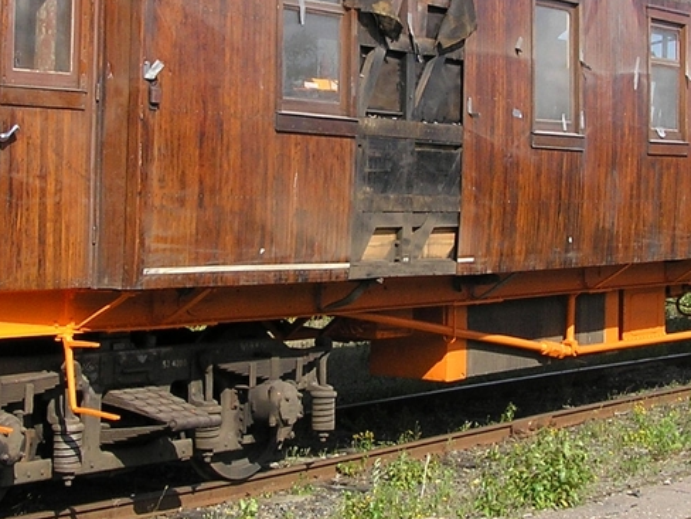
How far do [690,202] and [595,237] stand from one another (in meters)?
1.63

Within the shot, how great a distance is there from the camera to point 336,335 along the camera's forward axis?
9755 mm

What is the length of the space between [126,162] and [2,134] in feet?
2.28

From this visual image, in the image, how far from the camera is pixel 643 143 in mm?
11503

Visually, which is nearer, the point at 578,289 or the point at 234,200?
the point at 234,200

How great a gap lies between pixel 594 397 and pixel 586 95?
3441 mm

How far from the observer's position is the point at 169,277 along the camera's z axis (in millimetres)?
7577

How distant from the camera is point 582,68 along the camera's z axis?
35.2 feet

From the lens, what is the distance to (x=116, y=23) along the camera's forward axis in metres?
7.43

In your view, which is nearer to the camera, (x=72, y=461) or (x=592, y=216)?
(x=72, y=461)

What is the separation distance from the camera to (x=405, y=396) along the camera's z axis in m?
12.3

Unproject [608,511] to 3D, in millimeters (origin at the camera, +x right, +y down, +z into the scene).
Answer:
(1565, 1490, 8317)

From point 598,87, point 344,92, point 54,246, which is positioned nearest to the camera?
point 54,246

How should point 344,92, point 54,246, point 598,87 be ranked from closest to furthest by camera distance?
1. point 54,246
2. point 344,92
3. point 598,87

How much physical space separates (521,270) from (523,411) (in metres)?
2.39

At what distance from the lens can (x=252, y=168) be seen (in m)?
8.09

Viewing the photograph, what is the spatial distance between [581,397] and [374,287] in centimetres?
426

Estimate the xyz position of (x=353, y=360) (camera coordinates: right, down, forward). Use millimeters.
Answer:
(84, 1058, 14651)

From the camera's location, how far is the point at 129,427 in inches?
315

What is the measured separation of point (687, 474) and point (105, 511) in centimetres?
393

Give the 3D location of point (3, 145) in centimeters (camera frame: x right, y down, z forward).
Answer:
(-175, -59, 708)

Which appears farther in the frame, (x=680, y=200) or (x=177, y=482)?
(x=680, y=200)

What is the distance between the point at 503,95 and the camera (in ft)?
32.6
